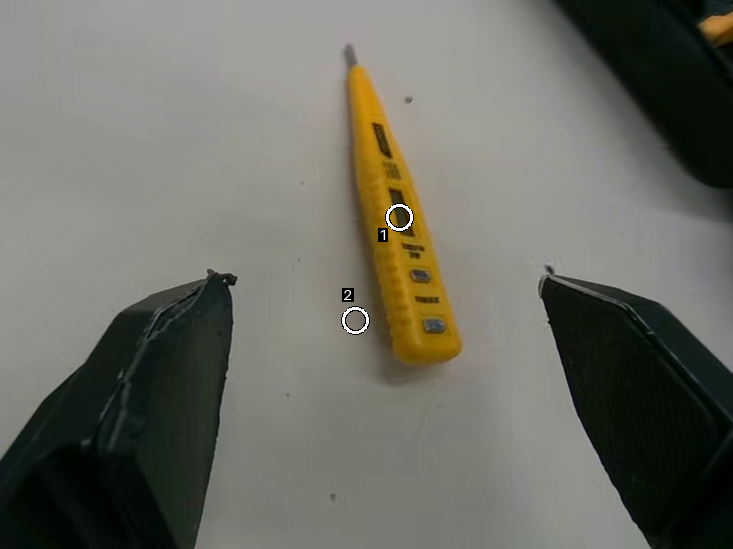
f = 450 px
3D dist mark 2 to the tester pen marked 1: 3.4 cm
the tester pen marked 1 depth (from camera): 13.9 cm
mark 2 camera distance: 13.5 cm
